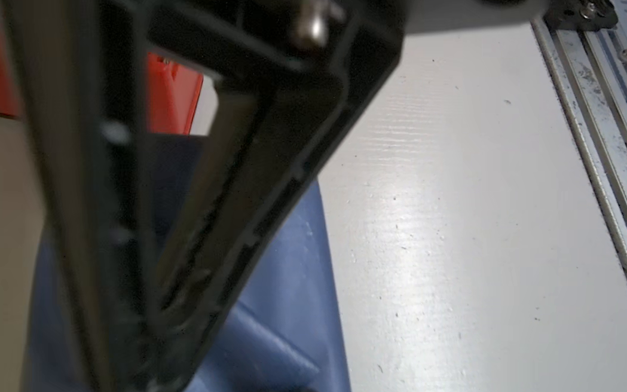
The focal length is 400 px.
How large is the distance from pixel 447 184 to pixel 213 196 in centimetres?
24.4

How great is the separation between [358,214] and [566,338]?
152mm

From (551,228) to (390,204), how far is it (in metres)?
0.122

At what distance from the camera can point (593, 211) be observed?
31.3 cm

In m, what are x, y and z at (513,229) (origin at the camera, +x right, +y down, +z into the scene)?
(0.140, 0.021, 0.293)

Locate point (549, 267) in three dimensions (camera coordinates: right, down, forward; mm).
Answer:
(161, 45, 288)

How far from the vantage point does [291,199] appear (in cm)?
8.1

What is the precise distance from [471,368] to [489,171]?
132 mm

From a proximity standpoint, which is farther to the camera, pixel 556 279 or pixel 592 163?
pixel 592 163

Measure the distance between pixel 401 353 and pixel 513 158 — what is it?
16.8 centimetres

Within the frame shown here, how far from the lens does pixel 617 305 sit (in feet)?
0.947

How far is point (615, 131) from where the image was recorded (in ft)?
1.139

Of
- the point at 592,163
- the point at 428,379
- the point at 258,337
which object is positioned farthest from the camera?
the point at 592,163

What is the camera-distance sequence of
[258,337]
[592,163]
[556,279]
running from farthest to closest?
[592,163] → [556,279] → [258,337]

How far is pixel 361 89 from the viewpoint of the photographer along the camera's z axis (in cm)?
7.8

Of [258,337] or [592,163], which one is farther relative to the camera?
[592,163]

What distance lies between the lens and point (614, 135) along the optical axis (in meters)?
0.345

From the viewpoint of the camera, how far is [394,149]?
0.296 meters

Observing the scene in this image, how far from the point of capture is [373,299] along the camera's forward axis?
25.2cm

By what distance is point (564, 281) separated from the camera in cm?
28.7

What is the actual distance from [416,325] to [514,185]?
5.11 inches

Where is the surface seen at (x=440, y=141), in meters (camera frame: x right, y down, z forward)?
(0.094, -0.039, 0.307)

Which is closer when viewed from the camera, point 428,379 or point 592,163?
point 428,379
